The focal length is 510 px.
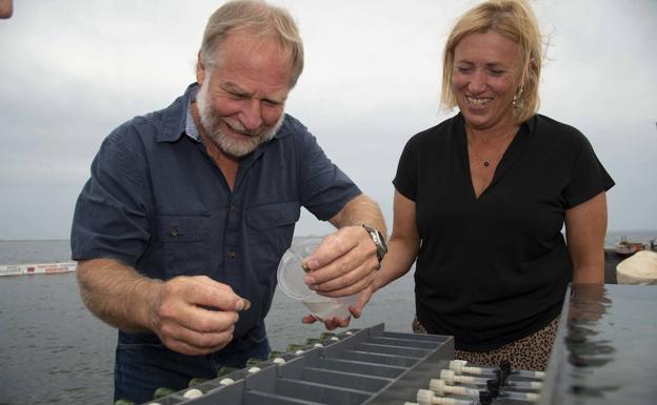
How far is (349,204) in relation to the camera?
312cm

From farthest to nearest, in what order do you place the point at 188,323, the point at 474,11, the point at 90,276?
the point at 474,11, the point at 90,276, the point at 188,323

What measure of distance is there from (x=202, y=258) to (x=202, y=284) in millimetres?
1161

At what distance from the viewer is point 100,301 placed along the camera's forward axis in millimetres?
2098

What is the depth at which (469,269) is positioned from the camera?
261 centimetres

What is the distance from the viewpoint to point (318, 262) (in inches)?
77.7

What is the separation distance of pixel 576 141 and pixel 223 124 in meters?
1.82

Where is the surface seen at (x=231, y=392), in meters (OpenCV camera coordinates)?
(-0.26, 0.50, 1.35)

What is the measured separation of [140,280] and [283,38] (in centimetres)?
134

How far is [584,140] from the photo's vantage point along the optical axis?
265 cm

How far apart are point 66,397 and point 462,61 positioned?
2229 cm

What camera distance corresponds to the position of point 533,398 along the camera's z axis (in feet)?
5.18

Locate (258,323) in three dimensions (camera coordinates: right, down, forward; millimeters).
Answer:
(-400, 692, 2922)

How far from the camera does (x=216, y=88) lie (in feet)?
8.18

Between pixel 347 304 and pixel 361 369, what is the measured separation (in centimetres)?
91

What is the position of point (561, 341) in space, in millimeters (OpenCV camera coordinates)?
(455, 271, 997)

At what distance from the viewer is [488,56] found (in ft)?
8.52

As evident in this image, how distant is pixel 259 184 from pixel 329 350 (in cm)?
132

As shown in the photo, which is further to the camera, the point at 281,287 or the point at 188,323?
the point at 281,287

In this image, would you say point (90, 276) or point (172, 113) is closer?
point (90, 276)

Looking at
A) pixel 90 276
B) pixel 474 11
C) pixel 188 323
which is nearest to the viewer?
pixel 188 323

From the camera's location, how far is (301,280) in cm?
271
